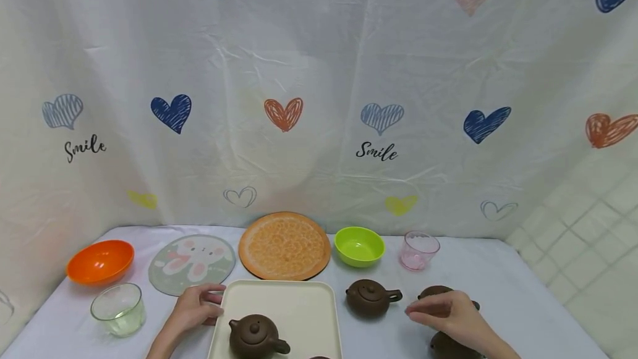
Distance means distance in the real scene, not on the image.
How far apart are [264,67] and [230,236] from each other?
0.43m

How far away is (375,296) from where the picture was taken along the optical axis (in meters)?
0.54

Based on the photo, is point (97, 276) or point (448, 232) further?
point (448, 232)

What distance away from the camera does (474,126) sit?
1.967 feet

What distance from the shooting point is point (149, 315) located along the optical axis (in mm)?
506

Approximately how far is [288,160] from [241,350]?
1.323 feet

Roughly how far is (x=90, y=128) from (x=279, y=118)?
1.181 feet

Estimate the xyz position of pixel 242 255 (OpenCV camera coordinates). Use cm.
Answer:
(-17.6, 19.2, 65.1)

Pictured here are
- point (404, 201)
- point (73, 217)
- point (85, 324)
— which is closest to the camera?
point (85, 324)

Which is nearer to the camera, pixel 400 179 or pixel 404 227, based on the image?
pixel 400 179

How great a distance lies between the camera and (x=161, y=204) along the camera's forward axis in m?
0.66

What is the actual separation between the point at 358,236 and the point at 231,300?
30.7cm

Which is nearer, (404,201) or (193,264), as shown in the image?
(193,264)

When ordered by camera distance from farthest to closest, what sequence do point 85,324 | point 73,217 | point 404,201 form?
point 404,201, point 73,217, point 85,324

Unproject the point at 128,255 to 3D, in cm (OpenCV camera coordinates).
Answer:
(-39.6, 17.5, 57.5)

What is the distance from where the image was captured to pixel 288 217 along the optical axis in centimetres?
75.2

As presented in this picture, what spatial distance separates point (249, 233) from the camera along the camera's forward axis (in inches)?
27.58

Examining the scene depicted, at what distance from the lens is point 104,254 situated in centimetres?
56.4

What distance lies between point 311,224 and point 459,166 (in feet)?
1.21

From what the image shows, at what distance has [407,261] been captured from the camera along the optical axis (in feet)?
2.17

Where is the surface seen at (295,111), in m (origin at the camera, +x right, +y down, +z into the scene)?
(-0.047, -0.150, 0.576)

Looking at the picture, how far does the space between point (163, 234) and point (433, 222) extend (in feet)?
2.20

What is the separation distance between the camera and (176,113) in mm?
547
